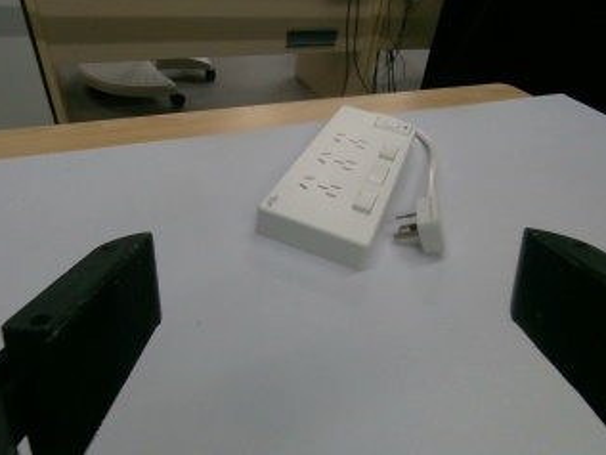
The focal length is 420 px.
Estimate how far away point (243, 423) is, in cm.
20.9
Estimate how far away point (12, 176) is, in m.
0.34
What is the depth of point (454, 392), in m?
0.24
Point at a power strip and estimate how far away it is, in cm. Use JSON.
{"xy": [337, 184], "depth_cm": 33.8}
